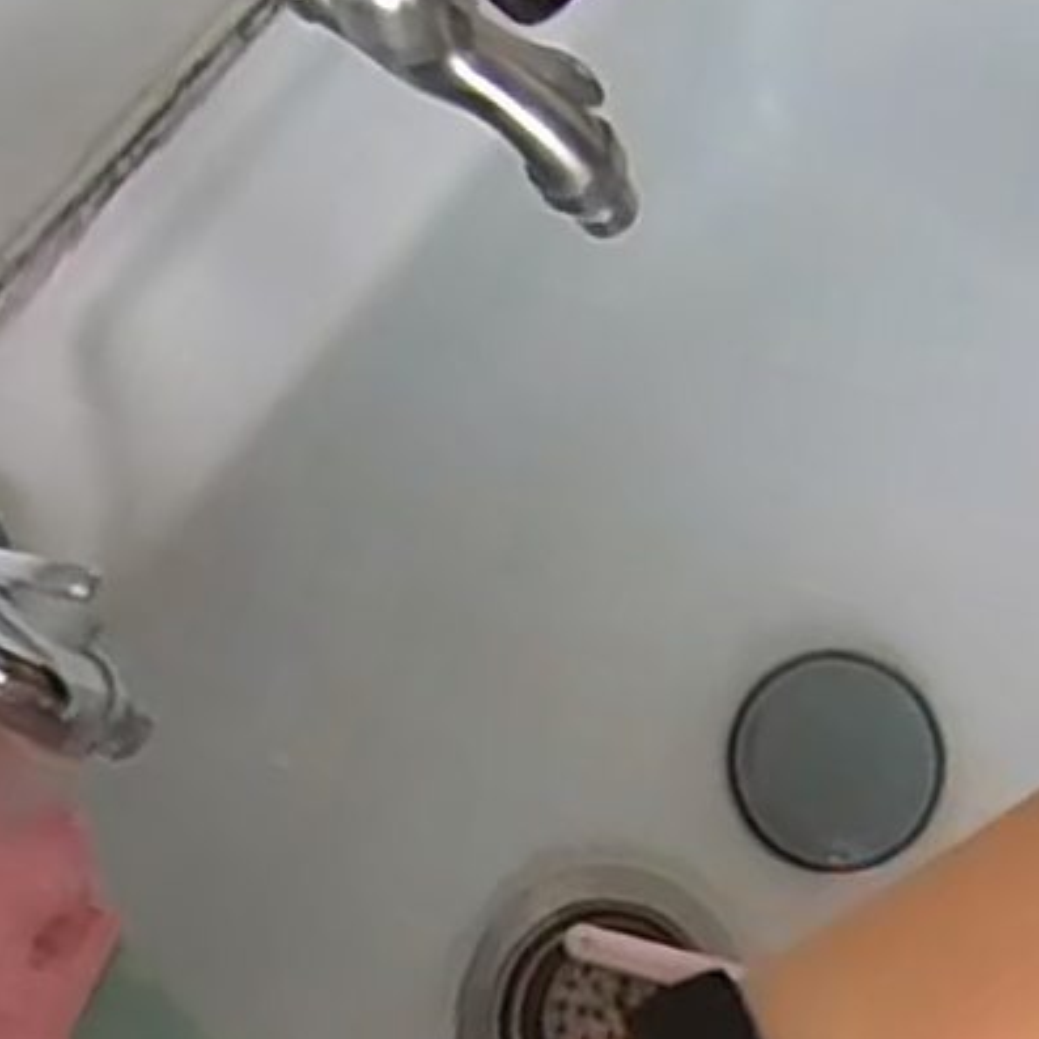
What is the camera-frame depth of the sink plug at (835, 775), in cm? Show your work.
Edge pixels: (835, 649), (835, 875)
True span parallel to the image plane ≈ 8.8 cm
Span in the image = 875 − 649 = 226 px
Focal length ≈ 1760 px
Depth = focal length × true span / span in the image = 1760 × 8.8 / 226 = 68.5 cm
